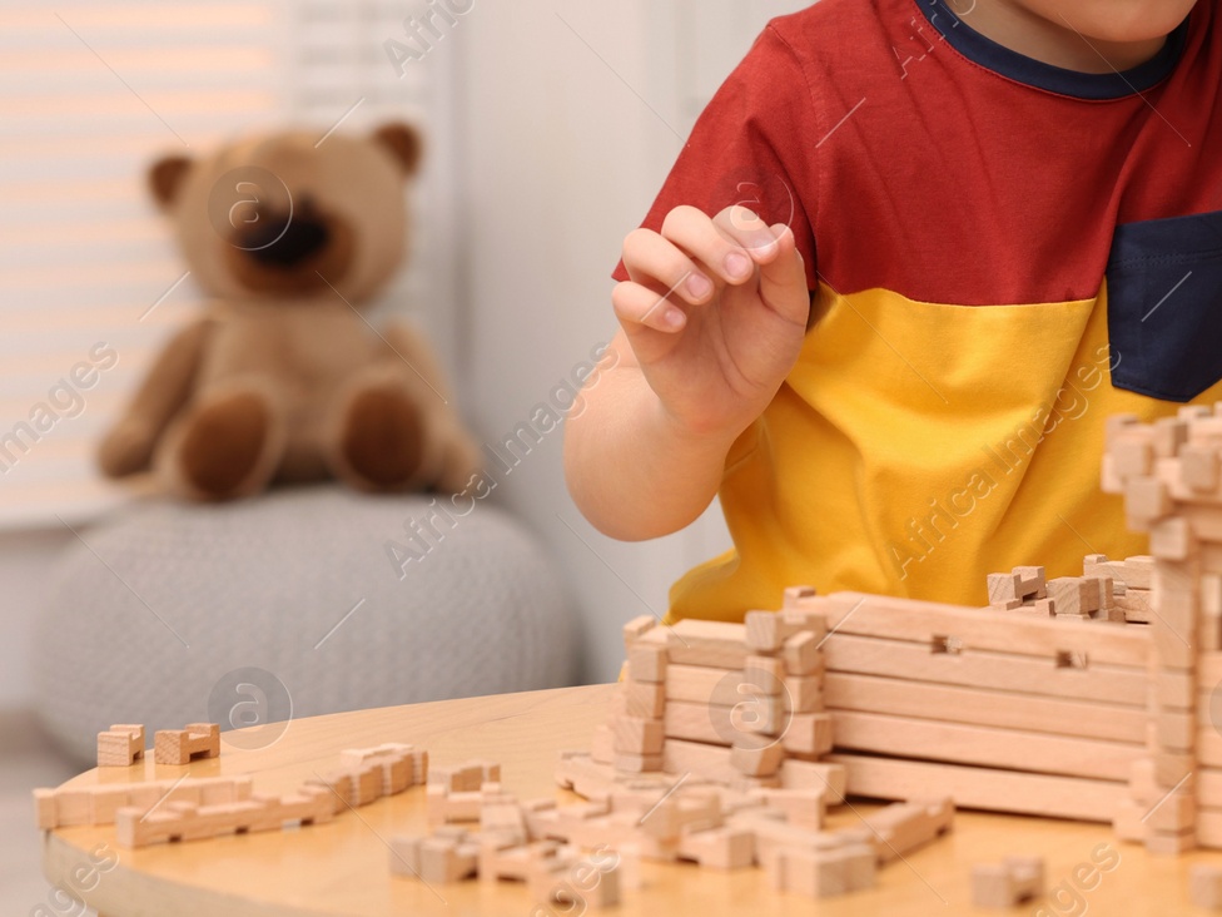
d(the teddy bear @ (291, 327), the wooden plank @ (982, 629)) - 1.55 m
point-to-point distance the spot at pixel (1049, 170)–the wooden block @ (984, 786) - 0.40 m
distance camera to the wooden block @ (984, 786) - 1.10 m
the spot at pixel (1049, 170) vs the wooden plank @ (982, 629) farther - The spot at pixel (1049, 170)
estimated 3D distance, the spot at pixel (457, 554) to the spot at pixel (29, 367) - 0.47 m
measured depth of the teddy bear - 2.52 m
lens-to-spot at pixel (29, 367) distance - 2.56 m
